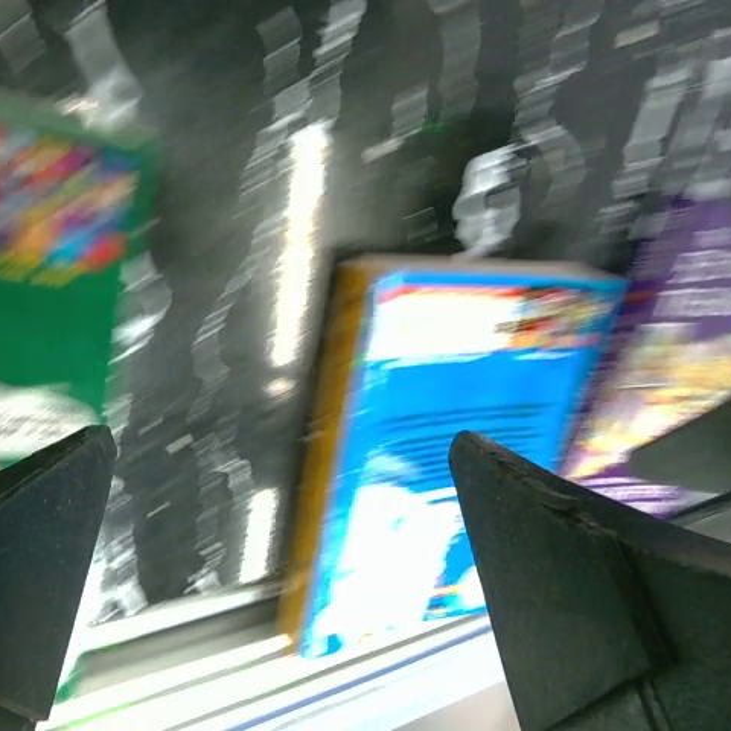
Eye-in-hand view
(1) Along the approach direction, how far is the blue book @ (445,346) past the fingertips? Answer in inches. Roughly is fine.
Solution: 3in
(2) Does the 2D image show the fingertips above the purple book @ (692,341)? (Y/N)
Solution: N
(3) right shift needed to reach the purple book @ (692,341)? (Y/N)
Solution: Y
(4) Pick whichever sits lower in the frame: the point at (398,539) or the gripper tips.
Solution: the point at (398,539)
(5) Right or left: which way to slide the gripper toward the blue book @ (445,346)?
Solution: right
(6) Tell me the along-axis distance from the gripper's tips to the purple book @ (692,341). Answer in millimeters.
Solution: 150mm
